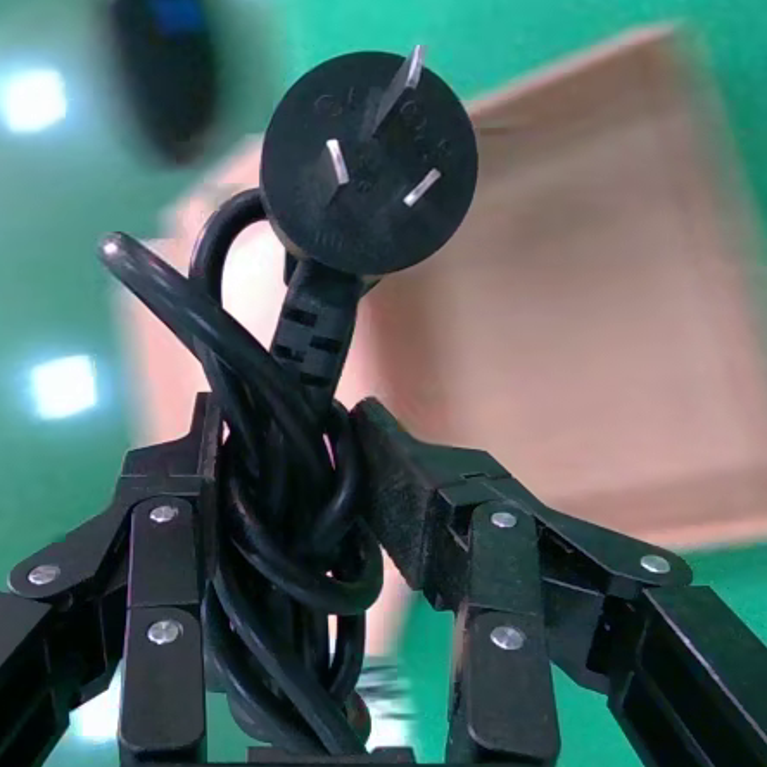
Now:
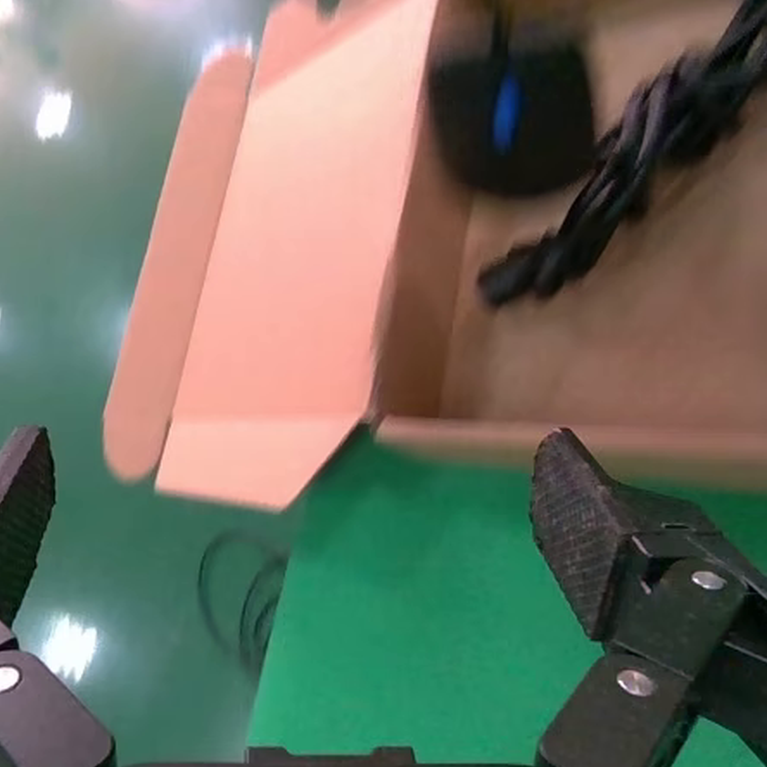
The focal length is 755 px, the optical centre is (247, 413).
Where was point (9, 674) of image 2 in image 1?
on the gripper
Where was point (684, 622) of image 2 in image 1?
on the gripper
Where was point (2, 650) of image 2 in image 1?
on the gripper
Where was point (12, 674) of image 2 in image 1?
on the gripper
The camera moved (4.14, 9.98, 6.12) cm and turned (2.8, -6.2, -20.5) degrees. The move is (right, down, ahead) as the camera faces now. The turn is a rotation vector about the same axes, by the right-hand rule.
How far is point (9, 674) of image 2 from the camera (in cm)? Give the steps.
In image 1: it moves with the camera, so can't triangulate
Estimated depth ≈ 8.6 cm
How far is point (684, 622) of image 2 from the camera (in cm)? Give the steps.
In image 1: it moves with the camera, so can't triangulate
Estimated depth ≈ 9.5 cm
